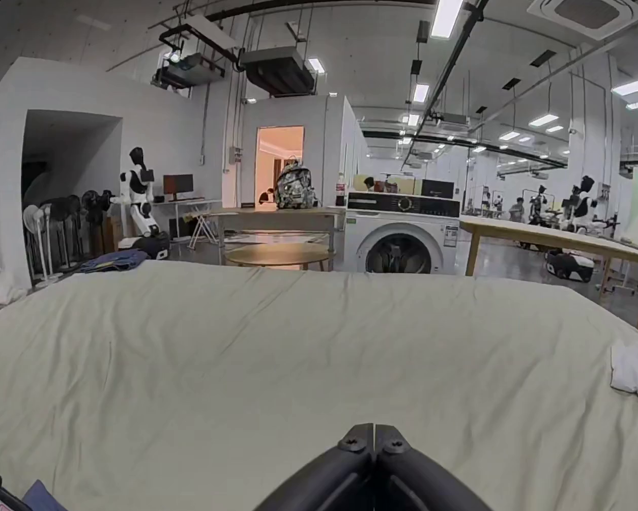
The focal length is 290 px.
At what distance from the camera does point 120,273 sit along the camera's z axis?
0.951 m

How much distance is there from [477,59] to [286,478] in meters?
9.165

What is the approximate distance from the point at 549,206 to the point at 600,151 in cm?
185.1

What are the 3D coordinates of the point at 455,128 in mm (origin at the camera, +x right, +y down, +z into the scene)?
(3590, -3676, 7013)

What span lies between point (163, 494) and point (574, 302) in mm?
1093

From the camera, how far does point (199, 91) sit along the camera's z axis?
5675mm

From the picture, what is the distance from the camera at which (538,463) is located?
19.4cm

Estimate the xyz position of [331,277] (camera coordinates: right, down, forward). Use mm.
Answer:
(40, 67, 909)

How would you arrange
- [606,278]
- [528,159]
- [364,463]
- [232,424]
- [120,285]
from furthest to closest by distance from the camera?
[528,159] > [606,278] > [120,285] > [232,424] > [364,463]

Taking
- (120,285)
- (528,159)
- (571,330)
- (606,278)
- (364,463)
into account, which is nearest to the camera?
(364,463)

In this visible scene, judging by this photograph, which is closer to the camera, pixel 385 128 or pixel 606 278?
pixel 606 278

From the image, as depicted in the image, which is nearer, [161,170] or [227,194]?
[161,170]

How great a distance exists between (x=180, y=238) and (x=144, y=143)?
1.966 meters

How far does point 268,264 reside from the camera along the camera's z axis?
1.675 meters

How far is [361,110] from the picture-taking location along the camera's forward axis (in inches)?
314.33

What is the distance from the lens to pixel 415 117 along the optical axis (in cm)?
747.1

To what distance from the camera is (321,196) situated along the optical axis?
637.6 centimetres

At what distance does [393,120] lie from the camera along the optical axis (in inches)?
305.93

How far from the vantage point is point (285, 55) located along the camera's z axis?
14.784ft

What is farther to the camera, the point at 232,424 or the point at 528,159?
the point at 528,159

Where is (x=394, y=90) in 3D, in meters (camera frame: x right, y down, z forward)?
(1.958, -4.877, 7.477)

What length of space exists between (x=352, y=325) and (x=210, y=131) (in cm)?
649.8

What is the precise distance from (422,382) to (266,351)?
10.31 inches
